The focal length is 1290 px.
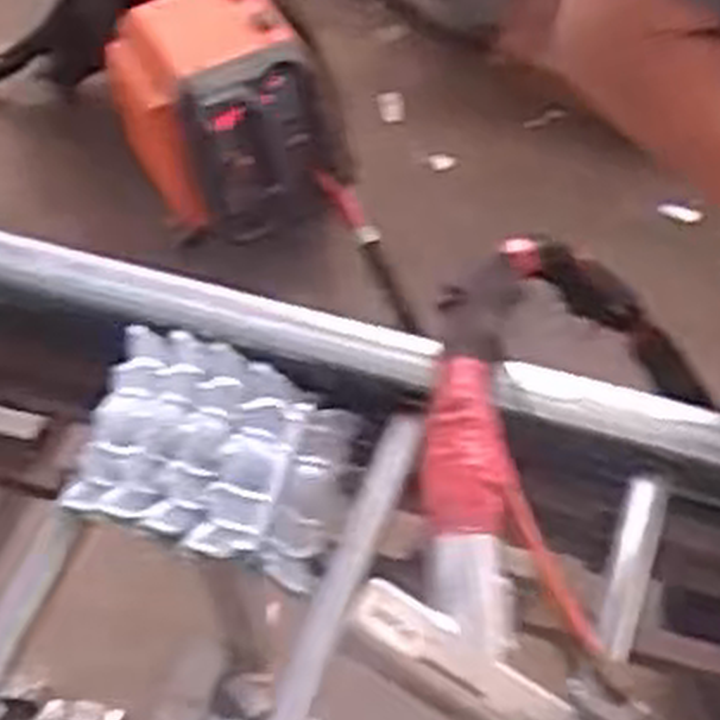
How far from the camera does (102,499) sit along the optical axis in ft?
2.747

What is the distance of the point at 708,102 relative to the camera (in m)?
0.629

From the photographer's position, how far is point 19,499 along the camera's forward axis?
0.924 meters

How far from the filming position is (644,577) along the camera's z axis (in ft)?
2.723

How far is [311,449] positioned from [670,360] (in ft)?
1.223

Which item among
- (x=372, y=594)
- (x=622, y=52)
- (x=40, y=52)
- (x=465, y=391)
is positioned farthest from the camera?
(x=40, y=52)

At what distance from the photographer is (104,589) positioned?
1.772 m

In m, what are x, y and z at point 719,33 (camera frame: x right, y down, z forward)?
(0.172, -0.157, 0.603)

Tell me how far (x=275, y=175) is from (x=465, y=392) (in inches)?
47.14

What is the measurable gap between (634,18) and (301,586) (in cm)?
41.7

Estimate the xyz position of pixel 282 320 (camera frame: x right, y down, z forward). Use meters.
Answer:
(-0.052, -0.027, 0.904)

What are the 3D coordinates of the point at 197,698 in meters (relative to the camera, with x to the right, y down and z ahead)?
(-0.205, 0.435, 1.691)

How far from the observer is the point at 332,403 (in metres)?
0.884

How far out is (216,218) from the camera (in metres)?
2.041

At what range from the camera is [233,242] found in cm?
204.6

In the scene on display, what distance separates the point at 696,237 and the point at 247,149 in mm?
740

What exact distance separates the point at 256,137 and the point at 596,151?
650 mm

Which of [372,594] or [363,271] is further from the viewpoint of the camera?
[363,271]

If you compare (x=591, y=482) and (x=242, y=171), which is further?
(x=242, y=171)

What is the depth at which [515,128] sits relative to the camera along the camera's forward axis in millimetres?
2311

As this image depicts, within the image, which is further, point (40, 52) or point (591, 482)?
point (40, 52)

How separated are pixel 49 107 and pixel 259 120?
60.1 cm

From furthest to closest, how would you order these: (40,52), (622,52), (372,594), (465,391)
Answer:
(40,52) → (465,391) → (372,594) → (622,52)
